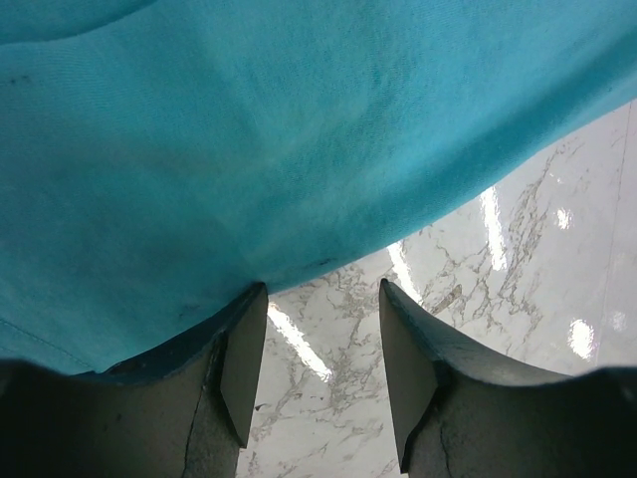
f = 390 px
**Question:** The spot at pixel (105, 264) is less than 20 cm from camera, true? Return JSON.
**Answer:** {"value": true}

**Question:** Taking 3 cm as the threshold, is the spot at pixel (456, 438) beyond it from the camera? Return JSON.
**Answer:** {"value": true}

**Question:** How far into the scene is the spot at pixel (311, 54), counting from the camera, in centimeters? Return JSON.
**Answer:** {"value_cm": 10}

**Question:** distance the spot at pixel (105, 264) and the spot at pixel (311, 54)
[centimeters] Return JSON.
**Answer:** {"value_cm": 9}

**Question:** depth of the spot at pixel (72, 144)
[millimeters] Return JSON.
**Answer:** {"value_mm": 96}

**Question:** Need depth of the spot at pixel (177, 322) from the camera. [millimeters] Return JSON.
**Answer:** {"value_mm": 136}

